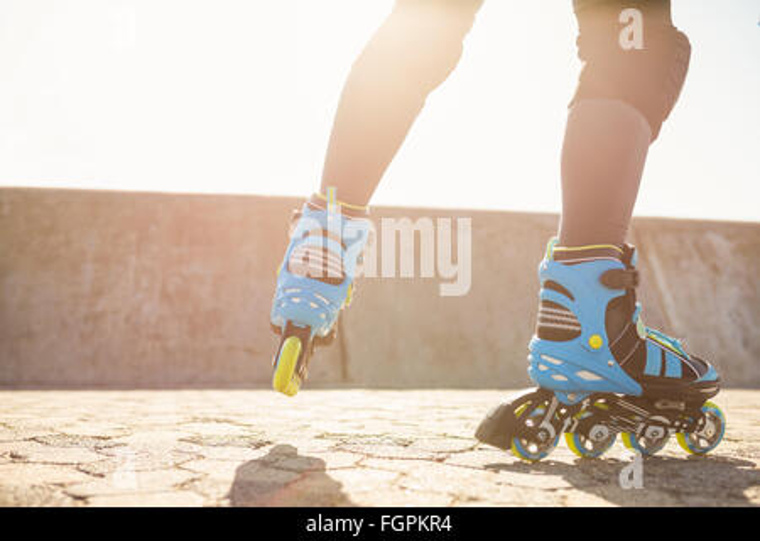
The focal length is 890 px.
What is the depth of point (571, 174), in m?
1.19
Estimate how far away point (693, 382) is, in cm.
117.9
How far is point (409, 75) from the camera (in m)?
1.28
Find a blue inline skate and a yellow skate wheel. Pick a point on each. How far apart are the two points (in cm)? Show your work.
Blue inline skate: at (603, 369), depth ≈ 113.5 cm
Yellow skate wheel: at (287, 367), depth ≈ 118.5 cm
Difference in the image plane ≈ 41.0 cm
Depth difference = 118.5 - 113.5 = 5.0 cm
Straight-line distance = sqrt(difference in the image plane^2 + depth difference^2) = sqrt(41.0^2 + 5.0^2) = 41.3 cm
